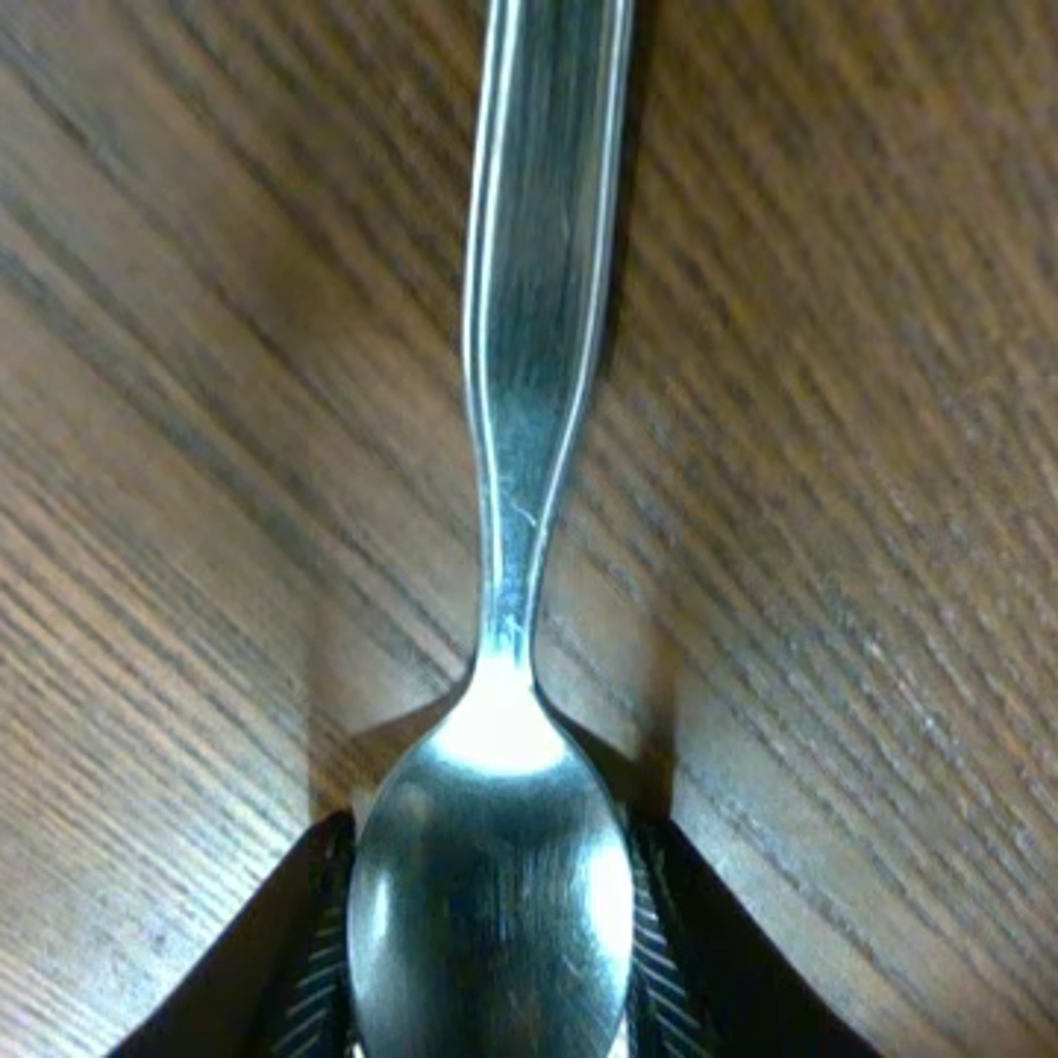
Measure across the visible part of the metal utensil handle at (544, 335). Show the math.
Actual size ≈ 1.0 cm
Edge pixels: (465, 328), (597, 341)
Apparent size = √((597 − 465)² + (341 − 328)²) = 133 px
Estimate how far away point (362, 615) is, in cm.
8.6
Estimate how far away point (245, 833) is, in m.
0.097
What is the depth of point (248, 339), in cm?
7.5
